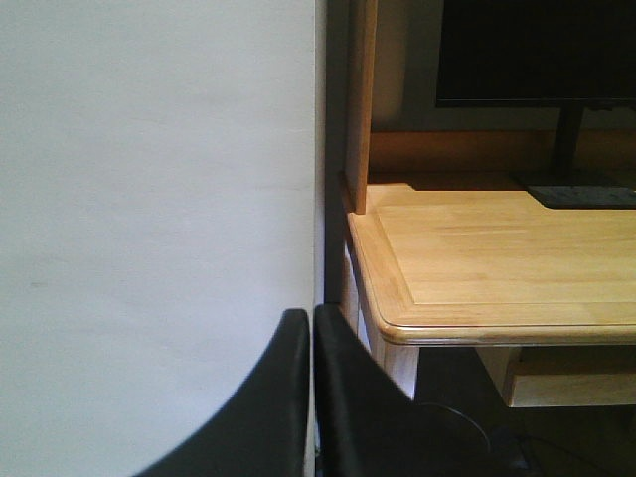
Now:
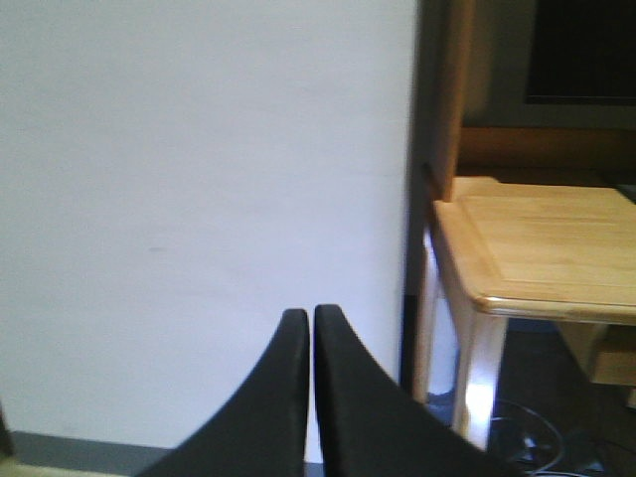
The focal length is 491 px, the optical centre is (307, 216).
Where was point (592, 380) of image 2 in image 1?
[508, 404]
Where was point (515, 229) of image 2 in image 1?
[428, 241]
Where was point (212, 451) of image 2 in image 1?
on the gripper
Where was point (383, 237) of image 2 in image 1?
[295, 255]
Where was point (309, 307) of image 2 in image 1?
[221, 336]
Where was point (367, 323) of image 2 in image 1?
hidden
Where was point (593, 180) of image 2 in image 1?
[506, 183]
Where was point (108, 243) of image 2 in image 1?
out of view
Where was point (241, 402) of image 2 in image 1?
on the gripper
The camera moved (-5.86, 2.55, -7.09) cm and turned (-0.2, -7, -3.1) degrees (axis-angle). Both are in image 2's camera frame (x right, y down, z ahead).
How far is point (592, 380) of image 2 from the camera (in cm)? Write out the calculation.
Same point in image 1: (508, 404)
Lens distortion: small
With the camera's turn undone = (508, 404) rotated by (0.2, 7, 3.1) degrees = (570, 426)
Shift in y = 426 − 380 = 46 px
Pixels from centre = 426 − 216 = 210 px
Depth = (focal length × move down − pixels from centre × move ahead) / shift = (491 × 2.55 − 210 × (-7.09)) / 46 = (1252.05 − (-1488.9)) / 46 = 2740.95 / 46 = 59.6 cm
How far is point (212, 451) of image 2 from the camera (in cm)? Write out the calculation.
Same point in image 1: it moves with the camera, so can't triangulate
Estimated depth ≈ 6.3 cm
